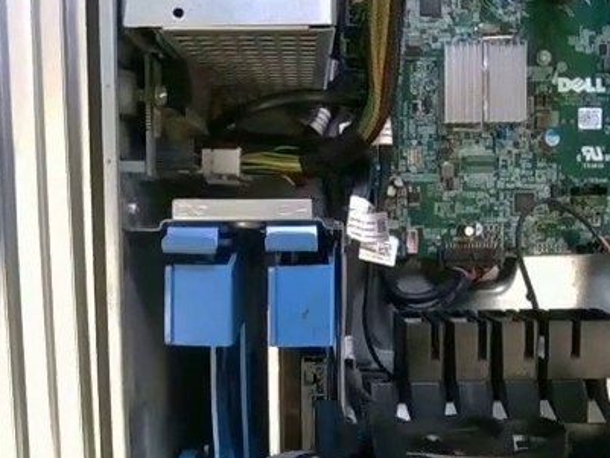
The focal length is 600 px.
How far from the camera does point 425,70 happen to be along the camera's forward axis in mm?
324

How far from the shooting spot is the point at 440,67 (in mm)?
321

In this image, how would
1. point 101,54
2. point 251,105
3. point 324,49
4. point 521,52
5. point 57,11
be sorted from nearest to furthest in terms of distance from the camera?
point 101,54
point 324,49
point 251,105
point 521,52
point 57,11

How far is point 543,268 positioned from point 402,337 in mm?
120

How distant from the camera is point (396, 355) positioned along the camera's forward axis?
27.6 centimetres

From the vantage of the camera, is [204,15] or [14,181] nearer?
[204,15]

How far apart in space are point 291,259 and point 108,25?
0.294 feet

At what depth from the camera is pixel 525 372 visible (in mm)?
256

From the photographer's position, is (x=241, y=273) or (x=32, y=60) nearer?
(x=241, y=273)

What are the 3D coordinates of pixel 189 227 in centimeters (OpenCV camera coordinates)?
(-3.7, 0.0, 19.4)

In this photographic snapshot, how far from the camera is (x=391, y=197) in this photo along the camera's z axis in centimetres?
32.6

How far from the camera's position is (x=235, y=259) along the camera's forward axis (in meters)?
0.197

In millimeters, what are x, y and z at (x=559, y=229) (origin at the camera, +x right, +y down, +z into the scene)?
(140, 0, 329)

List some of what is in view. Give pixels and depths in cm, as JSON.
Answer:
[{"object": "disk", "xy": [228, 297], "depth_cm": 19.2}]

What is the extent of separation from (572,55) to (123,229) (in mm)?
264

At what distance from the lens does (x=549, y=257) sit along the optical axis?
338 mm

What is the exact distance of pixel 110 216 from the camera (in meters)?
0.178

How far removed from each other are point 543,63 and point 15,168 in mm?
303
